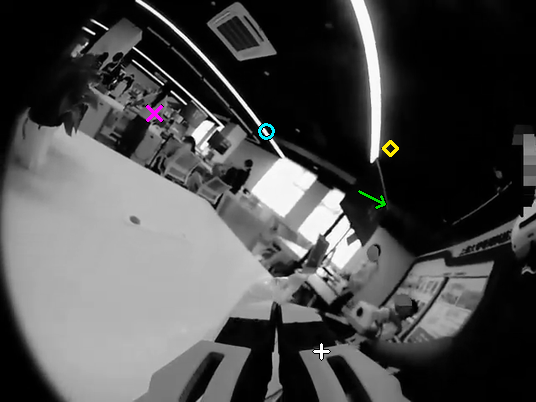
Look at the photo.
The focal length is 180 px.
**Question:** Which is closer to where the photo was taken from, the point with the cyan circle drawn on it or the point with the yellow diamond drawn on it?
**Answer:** the point with the yellow diamond drawn on it

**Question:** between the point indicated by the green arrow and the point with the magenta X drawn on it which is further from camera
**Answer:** the point with the magenta X drawn on it

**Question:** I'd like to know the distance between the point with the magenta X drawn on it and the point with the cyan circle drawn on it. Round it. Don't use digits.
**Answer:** three hundred twenty-six centimetres

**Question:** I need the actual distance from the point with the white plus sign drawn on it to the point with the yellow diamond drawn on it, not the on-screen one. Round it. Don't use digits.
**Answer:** three hundred eleven centimetres

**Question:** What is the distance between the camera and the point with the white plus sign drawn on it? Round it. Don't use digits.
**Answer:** five centimetres

